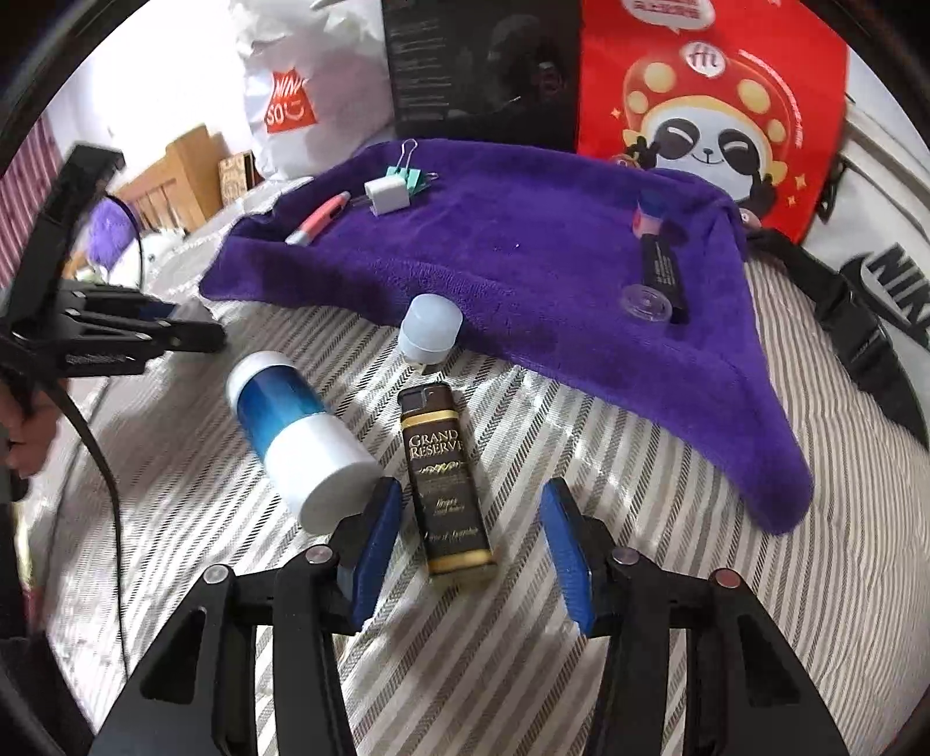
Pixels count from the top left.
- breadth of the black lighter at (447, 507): 2.1 cm
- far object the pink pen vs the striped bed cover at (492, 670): the pink pen
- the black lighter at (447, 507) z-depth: 11.5 cm
